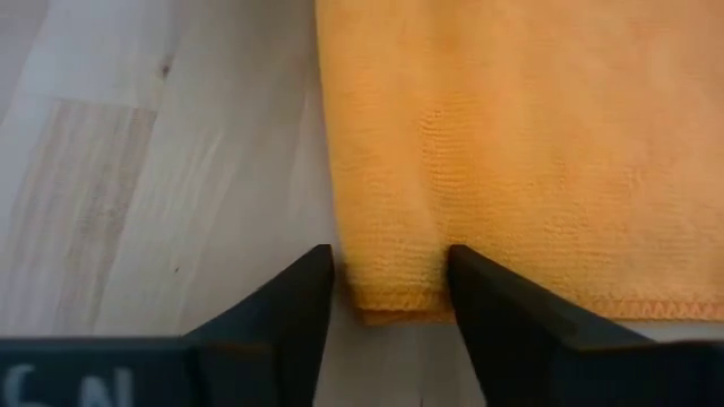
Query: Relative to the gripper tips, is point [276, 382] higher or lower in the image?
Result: Lower
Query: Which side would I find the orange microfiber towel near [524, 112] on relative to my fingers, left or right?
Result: Right!
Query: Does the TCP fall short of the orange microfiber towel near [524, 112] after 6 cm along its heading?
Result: no
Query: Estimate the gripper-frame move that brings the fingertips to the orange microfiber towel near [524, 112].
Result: 4.2 cm right; 4.2 cm up; 2.5 cm forward
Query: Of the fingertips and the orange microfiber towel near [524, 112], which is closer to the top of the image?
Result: The orange microfiber towel near [524, 112]
